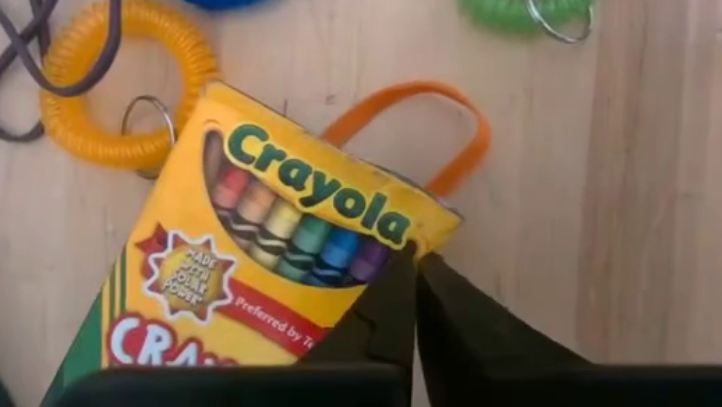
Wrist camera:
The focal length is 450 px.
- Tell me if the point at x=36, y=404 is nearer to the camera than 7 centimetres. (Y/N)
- N
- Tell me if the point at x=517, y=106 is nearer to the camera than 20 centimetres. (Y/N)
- Y
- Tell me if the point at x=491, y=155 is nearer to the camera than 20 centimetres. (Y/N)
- Y
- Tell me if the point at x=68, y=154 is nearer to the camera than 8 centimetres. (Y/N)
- N
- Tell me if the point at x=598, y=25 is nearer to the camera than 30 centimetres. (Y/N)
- Y
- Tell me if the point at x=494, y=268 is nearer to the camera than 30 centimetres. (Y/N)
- Y
